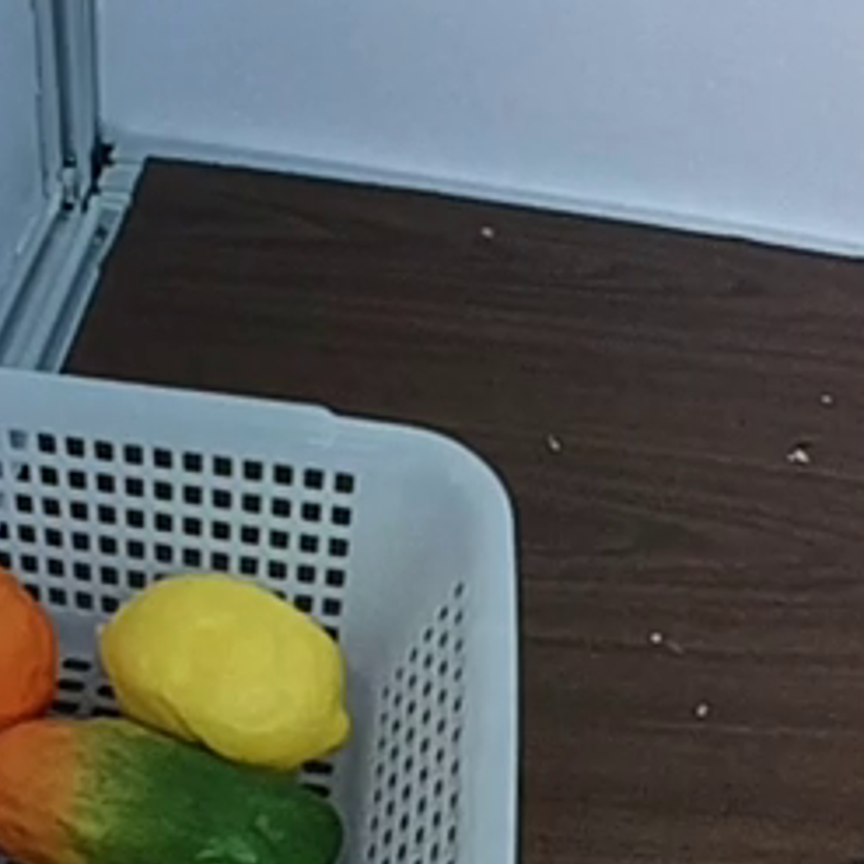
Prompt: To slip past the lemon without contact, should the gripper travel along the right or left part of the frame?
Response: right

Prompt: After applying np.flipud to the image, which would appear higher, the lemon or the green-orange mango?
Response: the green-orange mango

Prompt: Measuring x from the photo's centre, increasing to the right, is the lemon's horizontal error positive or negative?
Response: negative

